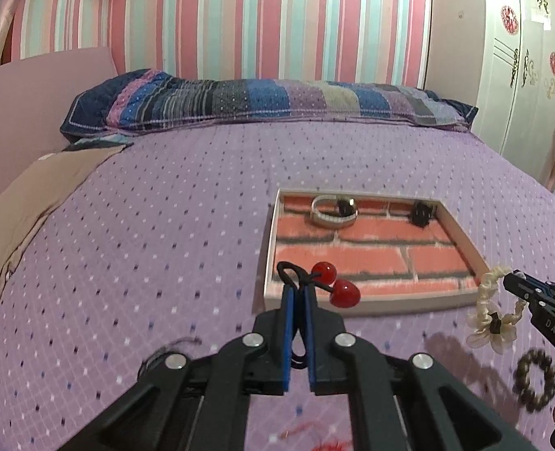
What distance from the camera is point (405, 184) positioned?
550mm

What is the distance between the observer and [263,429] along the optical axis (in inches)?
6.75

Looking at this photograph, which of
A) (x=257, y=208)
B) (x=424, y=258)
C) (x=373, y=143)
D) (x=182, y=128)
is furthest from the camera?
(x=182, y=128)

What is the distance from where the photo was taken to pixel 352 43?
1.32m

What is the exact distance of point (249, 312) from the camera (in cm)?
28.4

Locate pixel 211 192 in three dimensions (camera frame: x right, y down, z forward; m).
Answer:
(-0.141, -0.069, 0.517)

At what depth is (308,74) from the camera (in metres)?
1.45

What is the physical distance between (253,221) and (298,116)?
2.373 feet

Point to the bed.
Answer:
(174,210)

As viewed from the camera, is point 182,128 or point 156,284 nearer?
point 156,284

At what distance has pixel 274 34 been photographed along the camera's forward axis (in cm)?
127.0

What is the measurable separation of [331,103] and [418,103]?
55.6cm

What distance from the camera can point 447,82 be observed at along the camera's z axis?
1215 millimetres

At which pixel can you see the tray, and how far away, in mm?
(270, 251), 326 mm

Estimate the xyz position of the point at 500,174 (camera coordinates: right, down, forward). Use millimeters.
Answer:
(852, -199, 664)

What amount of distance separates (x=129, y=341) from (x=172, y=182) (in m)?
0.40

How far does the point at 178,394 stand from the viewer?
0.164 ft

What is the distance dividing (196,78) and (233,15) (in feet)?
1.61

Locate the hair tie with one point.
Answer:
(345, 294)

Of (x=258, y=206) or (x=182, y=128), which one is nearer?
(x=258, y=206)
